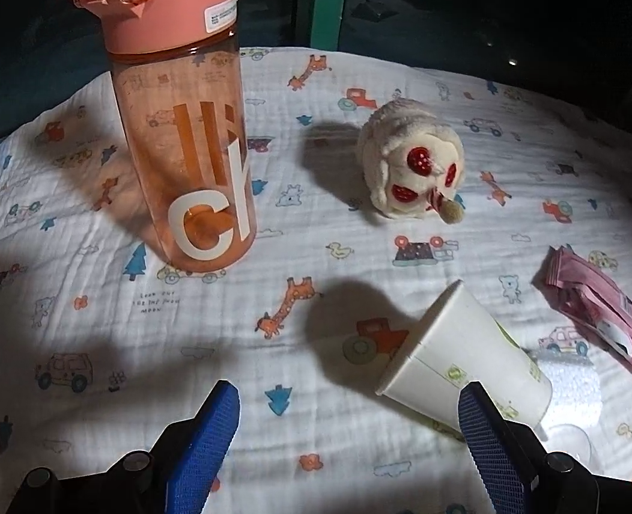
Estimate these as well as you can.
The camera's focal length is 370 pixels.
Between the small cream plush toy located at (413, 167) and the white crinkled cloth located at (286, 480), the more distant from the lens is the small cream plush toy.
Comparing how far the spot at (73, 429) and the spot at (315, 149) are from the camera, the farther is the spot at (315, 149).
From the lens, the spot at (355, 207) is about 30.2 centimeters away.
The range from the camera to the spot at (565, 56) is 40.6 centimeters.
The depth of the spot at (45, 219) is 27.9 centimeters.
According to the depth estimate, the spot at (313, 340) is 23.0 centimeters from the camera.
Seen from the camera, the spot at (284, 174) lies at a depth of 32.2 centimeters.
